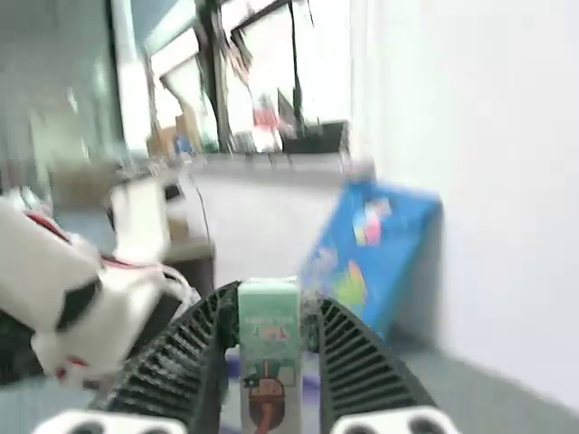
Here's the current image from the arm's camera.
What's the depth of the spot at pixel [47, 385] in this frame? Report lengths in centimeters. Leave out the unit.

55

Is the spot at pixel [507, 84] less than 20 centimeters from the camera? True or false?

False

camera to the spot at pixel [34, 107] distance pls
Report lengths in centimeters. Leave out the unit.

222

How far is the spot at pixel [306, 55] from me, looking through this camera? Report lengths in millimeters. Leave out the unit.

1081

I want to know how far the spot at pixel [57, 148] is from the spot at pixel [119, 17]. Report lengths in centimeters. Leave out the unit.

81

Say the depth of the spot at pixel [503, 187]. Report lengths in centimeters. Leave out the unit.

51

